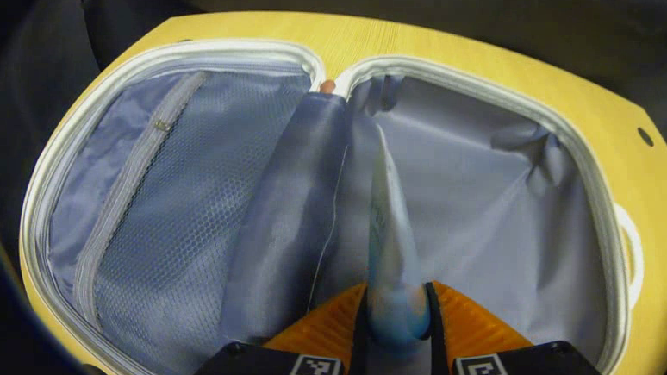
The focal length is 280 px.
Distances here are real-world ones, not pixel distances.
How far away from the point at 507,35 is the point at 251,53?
401 mm

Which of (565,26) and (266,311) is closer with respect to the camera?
(266,311)

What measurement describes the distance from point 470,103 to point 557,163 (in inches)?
3.87

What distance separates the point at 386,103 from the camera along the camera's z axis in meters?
0.217

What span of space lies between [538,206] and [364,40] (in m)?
0.317

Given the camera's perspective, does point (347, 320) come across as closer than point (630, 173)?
Yes

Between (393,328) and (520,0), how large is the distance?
0.479 m

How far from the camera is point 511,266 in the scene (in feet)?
0.555

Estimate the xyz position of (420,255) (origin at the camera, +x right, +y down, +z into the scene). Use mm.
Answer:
(57, 53, 173)

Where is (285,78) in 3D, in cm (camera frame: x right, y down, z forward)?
(-4.2, -9.6, 20.2)

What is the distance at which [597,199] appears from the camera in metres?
0.133

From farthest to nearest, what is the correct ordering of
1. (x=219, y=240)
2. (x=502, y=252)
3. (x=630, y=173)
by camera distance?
(x=630, y=173) > (x=502, y=252) > (x=219, y=240)

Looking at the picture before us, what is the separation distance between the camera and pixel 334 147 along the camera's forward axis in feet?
0.489

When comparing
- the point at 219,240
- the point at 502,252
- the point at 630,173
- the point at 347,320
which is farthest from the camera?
the point at 630,173

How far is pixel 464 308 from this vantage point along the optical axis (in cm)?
10.2

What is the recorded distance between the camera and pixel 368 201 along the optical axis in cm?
18.7

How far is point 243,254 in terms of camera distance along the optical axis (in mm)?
117

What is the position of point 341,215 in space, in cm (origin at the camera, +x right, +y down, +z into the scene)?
(0.5, 2.1, 18.2)

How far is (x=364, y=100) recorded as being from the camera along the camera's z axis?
203 millimetres

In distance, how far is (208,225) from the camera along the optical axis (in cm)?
15.4

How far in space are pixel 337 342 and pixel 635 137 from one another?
61.0cm

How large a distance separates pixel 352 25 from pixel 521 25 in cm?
27.7
